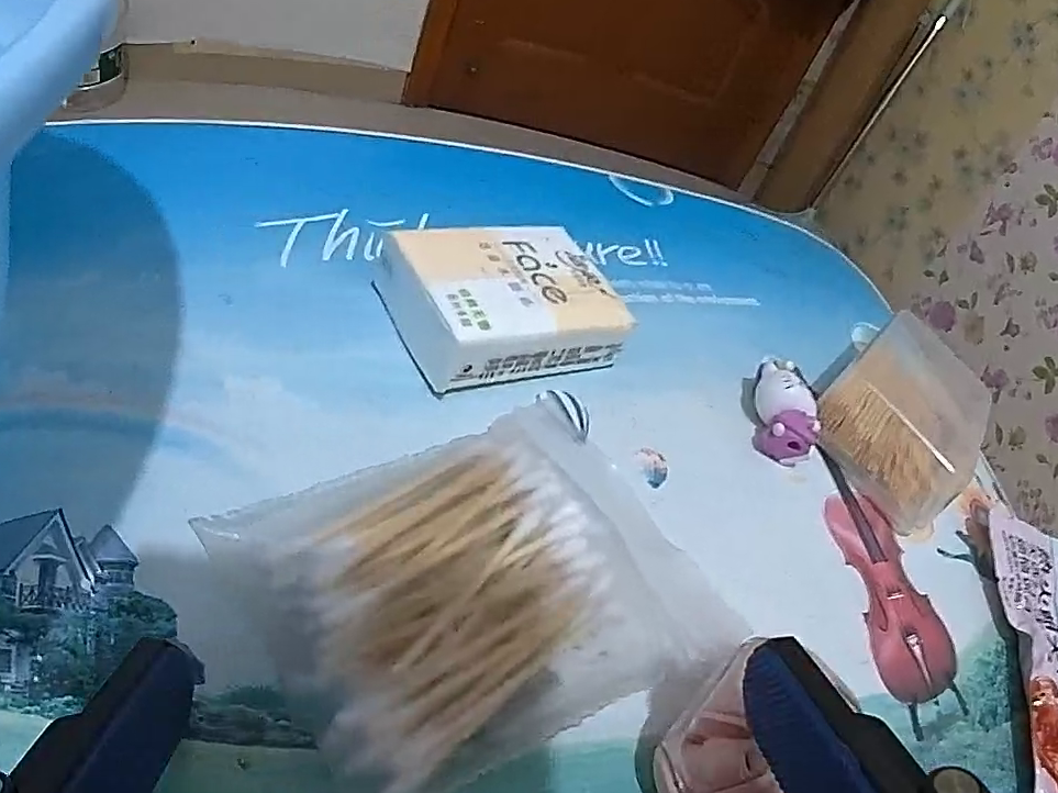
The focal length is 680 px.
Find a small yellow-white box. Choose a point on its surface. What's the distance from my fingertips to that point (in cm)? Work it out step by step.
Where the fingertips would meet: at (466, 623), depth ≈ 13.1 cm
Small yellow-white box: at (483, 306), depth ≈ 17.0 cm
Forward = object depth - fingertip depth = 17.0 - 13.1 = 3.9 cm
Right of the fingertips ≈ 0.4 cm
Down from the fingertips ≈ -7.1 cm
Total distance = √(forward² + right² + down²) = √(3.9² + 0.4² + (-7.1)²) = 8.1 cm
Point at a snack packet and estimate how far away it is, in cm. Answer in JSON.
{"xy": [1033, 565], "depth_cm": 19.9}
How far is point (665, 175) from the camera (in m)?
1.543
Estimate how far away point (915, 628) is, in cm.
17.7
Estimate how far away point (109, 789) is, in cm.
7.1
